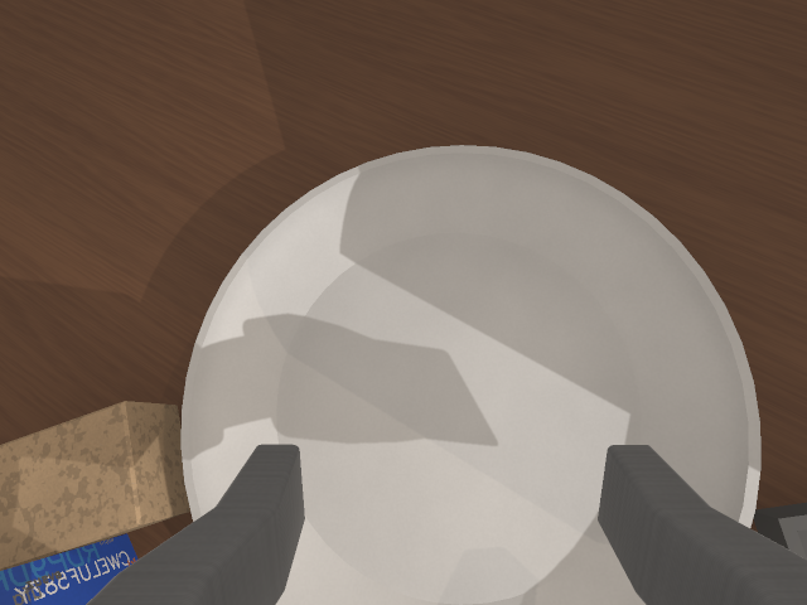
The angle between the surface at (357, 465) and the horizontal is 0°.
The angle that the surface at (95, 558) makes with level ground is 90°.
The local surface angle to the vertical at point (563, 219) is 56°.
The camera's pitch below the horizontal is 73°.
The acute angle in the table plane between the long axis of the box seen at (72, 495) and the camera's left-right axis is 18°.
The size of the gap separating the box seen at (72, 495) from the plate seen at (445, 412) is 0.4 in.
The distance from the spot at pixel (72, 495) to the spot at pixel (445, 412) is 4.2 in.
